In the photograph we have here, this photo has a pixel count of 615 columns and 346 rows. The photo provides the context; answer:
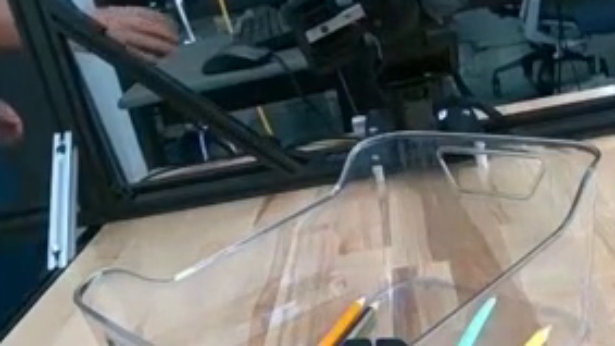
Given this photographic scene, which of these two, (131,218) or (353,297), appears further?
(131,218)

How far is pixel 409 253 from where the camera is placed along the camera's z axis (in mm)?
548

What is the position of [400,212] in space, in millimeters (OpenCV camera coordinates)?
(83, 36, 628)

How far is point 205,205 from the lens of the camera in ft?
2.519

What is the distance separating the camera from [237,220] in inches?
27.66

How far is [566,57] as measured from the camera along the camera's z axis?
3432mm

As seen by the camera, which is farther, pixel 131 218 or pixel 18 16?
pixel 131 218

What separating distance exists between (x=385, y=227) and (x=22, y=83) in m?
0.534

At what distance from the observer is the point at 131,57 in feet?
2.393

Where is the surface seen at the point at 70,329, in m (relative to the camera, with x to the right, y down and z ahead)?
(-0.185, 0.123, 0.543)

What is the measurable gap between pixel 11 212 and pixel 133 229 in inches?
7.82

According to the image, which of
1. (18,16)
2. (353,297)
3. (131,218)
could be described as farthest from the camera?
(131,218)

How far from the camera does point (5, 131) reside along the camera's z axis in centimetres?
88.6

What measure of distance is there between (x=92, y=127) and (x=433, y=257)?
1.332 feet

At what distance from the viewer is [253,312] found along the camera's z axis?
508 mm

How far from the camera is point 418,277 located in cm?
50.7

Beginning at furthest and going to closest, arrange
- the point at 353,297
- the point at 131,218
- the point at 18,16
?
the point at 131,218, the point at 18,16, the point at 353,297

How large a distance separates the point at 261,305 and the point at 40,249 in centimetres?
40.6

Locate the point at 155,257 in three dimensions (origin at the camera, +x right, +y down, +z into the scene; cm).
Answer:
(-14.2, 8.0, 65.6)

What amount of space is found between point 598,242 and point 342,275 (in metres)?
0.188

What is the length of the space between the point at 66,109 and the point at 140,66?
9.2 cm

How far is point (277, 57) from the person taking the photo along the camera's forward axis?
1.141m
